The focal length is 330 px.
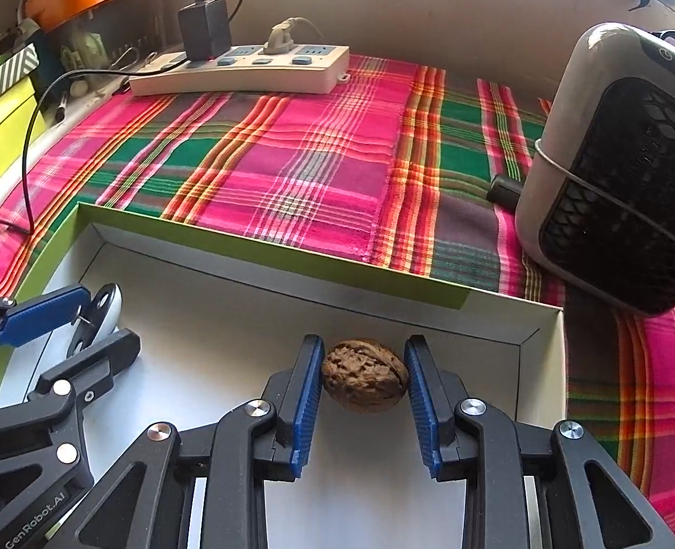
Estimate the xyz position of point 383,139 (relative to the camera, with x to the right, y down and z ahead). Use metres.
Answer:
(0.031, -0.095, 0.217)

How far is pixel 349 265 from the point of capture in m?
0.11

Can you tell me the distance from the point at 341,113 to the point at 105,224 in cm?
18.7

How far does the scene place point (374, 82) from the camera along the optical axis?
273mm

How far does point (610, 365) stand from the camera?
0.12 meters

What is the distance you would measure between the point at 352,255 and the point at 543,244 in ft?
0.30

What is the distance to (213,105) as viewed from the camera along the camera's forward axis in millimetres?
258

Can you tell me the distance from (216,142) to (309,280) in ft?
0.51

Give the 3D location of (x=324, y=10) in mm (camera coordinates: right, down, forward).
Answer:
(-24, -344, 333)

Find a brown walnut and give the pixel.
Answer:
(365, 375)

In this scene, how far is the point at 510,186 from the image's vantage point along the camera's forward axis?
177 mm

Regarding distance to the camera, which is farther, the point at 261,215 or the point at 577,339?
the point at 261,215

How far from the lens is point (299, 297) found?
0.463 ft

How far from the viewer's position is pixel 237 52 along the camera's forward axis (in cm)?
27.8

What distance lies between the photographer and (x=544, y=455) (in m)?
0.06

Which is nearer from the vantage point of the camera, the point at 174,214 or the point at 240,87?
the point at 174,214

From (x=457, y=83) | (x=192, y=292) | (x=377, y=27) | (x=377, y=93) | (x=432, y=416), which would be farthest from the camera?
(x=377, y=27)

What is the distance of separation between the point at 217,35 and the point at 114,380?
1.060 feet
